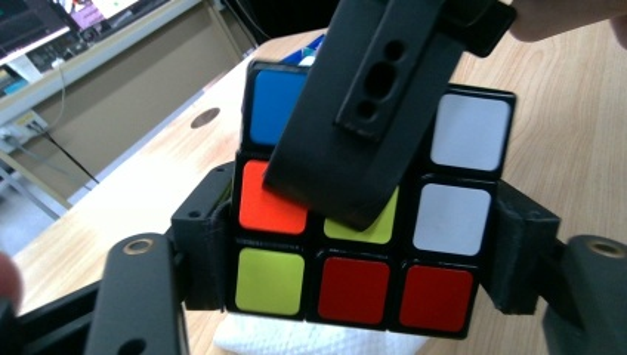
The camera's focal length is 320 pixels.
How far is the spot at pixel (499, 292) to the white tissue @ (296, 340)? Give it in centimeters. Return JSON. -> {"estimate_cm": 12.7}
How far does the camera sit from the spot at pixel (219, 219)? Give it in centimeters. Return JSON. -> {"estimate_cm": 7.5}
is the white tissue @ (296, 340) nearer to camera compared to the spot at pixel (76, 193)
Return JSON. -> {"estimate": true}
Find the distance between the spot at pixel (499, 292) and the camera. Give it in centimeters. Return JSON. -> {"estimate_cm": 7.6}
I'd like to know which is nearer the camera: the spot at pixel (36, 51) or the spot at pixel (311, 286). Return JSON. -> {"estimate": "spot at pixel (311, 286)"}
